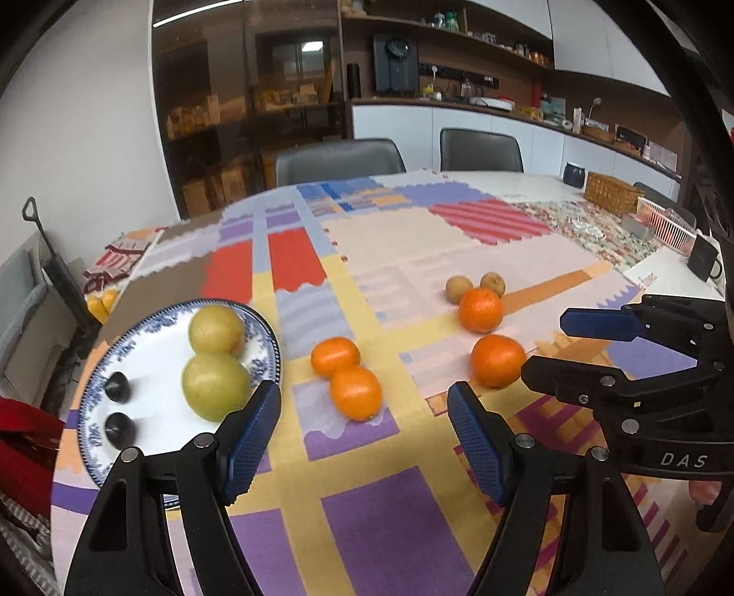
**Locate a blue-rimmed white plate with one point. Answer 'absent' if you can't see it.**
[152, 358]

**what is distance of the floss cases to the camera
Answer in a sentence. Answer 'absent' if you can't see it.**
absent

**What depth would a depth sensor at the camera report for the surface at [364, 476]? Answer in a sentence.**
The depth of the surface at [364, 476] is 147 millimetres.

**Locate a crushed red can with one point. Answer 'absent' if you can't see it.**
absent

